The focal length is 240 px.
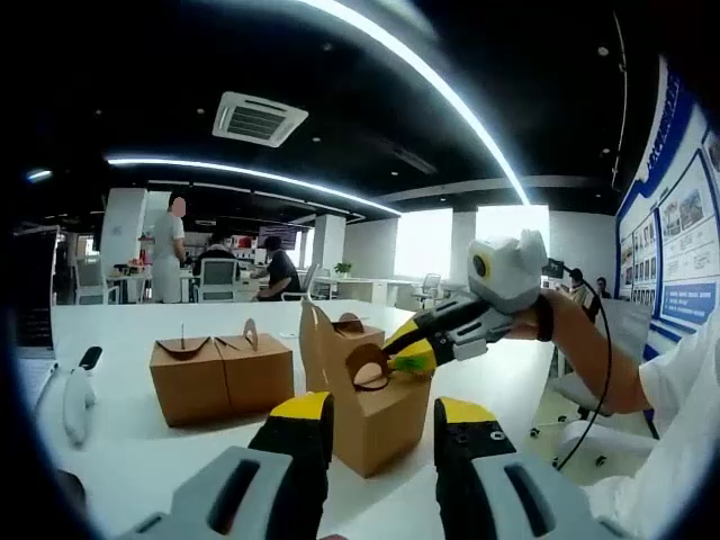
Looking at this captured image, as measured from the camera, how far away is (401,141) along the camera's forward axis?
2649 millimetres

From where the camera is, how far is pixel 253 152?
8.648ft

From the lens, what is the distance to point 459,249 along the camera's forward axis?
444.6 cm

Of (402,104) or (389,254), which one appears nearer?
(402,104)

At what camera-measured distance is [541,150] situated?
6.974 feet

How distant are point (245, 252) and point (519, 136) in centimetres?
590.2

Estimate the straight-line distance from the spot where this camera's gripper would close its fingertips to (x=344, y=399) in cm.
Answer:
7.0

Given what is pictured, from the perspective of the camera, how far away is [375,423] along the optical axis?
0.175 metres

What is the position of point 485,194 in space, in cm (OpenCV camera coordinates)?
(204.4, -178.2, 388.7)

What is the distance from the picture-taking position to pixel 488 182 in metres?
3.462

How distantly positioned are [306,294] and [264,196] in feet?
10.275

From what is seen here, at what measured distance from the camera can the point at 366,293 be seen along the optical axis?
4.320m

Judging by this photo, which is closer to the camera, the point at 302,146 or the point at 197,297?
the point at 197,297

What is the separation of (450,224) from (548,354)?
4412 millimetres

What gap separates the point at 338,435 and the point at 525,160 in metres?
3.671

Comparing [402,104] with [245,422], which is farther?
[402,104]

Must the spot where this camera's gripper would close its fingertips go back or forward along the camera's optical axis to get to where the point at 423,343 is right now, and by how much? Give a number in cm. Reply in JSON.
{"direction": "forward", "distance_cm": 9.9}

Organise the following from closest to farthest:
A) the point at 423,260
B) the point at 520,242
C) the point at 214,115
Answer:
the point at 520,242, the point at 214,115, the point at 423,260

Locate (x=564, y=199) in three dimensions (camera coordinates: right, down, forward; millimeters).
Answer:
(3274, -1557, 2970)

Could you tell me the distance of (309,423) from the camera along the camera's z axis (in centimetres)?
7.8

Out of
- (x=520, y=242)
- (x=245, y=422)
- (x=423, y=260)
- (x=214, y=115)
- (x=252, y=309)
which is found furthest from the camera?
(x=423, y=260)

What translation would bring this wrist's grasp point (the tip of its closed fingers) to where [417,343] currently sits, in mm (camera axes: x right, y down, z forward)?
(43, 3, 102)

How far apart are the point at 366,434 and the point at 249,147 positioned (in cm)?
354.8

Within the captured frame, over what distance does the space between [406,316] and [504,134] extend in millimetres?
2574

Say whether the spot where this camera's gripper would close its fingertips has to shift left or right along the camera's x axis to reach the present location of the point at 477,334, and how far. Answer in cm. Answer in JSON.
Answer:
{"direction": "right", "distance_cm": 9.9}

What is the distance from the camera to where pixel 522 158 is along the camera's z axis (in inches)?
96.56

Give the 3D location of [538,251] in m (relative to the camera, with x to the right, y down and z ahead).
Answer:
(0.155, -0.036, 0.188)
